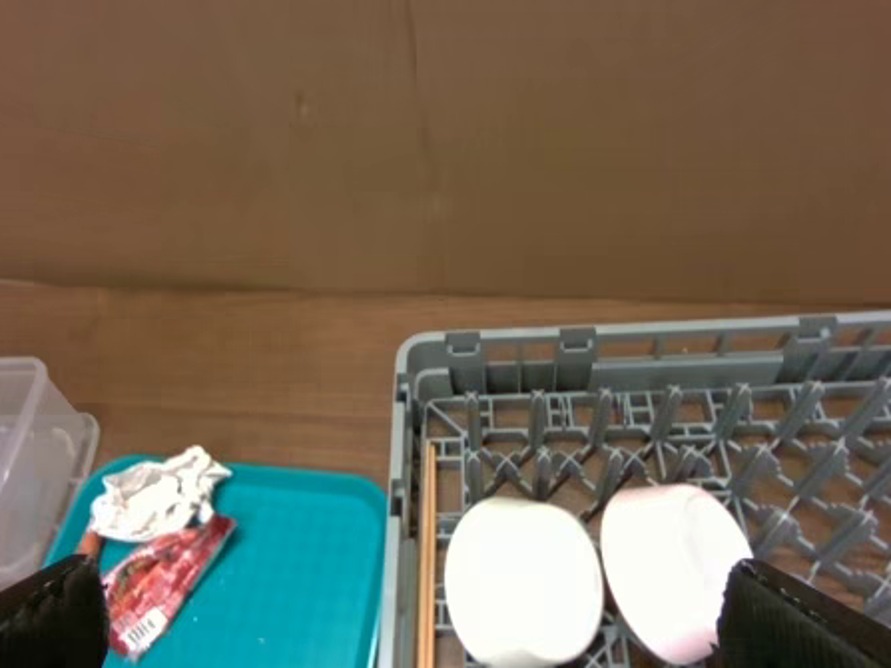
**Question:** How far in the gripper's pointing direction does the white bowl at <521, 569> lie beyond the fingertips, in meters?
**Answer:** 0.253 meters

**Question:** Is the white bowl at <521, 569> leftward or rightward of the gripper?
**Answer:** Right

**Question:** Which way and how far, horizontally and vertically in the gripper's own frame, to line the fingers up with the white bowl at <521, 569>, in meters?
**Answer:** Right: 0.070 meters and down: 0.229 meters

